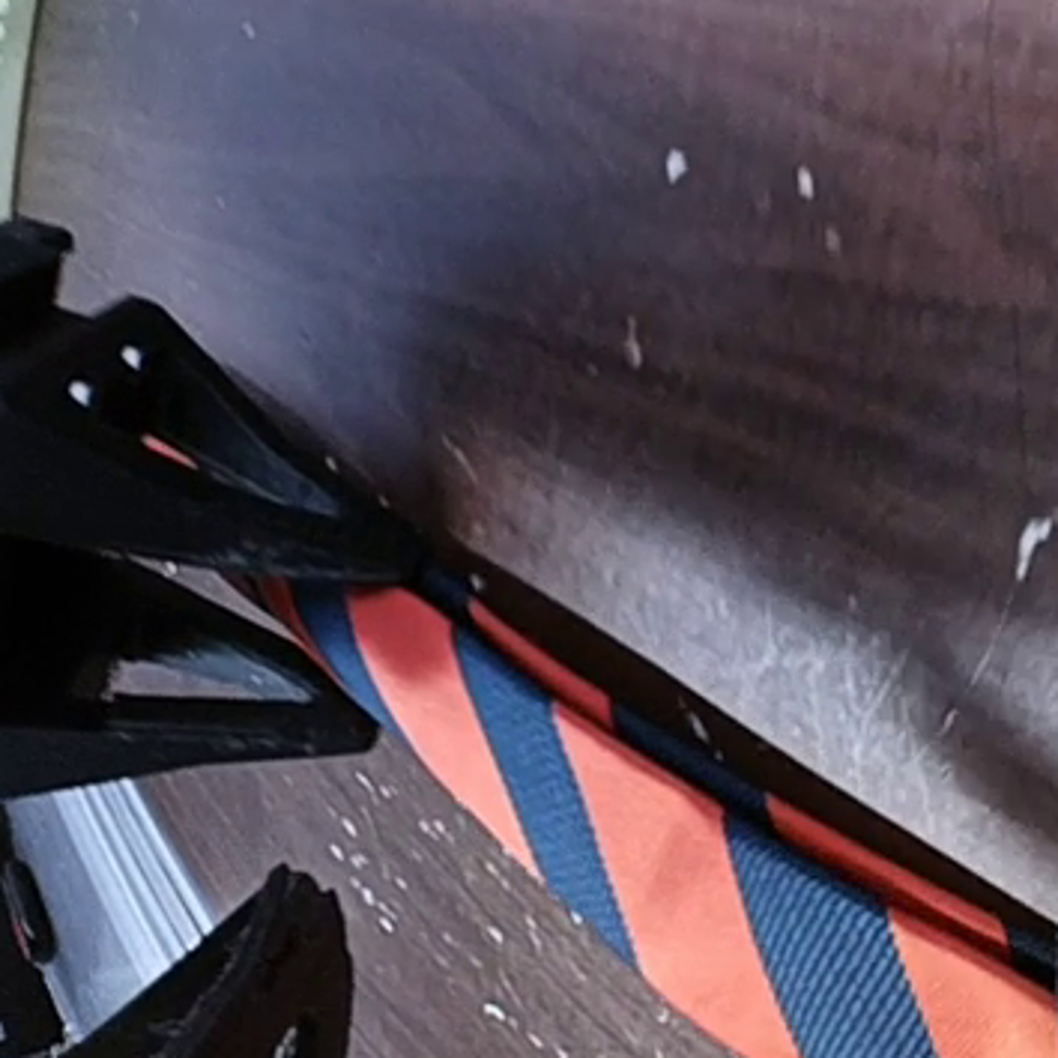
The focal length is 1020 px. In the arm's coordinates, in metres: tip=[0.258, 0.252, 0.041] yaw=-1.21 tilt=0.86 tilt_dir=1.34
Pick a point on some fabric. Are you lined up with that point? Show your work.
Fabric: pixel (877, 993)
Spot straight below the gripper: (849, 853)
Offset right in the picture ≈ 0.007 m
Offset up in the picture ≈ -0.016 m
Picture right, in the arm's axes = (cos(yaw), sin(yaw)) = (cos(-1.21), sin(-1.21)) = (0.353, -0.936)
Picture up, in the arm's axes = (-sin(yaw), cos(yaw)) = (0.936, 0.353)
Move = offset right * picture right + offset up * picture up = 0.007 * (0.353, -0.936) + (-0.016) * (0.936, 0.353) = (-0.013, -0.012) m
Target = tip + move = (0.258, 0.252) + (-0.013, -0.012) = (0.245, 0.240) m
Length of the move = sqrt((-0.013)^2 + (-0.012)^2) = 0.018 m
Lined up (within 0.02 m)? 0.018 < 0.02, so yes
